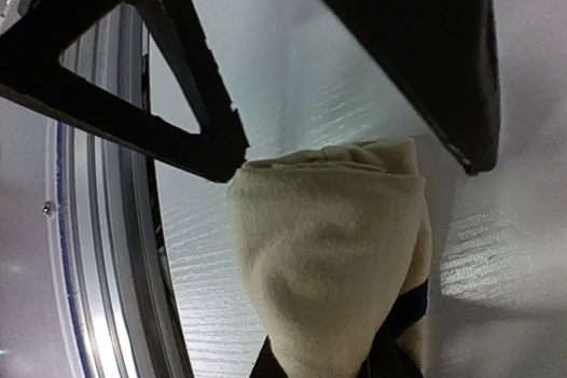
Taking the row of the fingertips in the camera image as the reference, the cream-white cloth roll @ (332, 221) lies above it.
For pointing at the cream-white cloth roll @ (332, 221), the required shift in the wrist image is up.
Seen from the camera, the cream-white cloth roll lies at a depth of 7.0 cm.
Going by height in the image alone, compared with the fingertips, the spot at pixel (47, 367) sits lower.
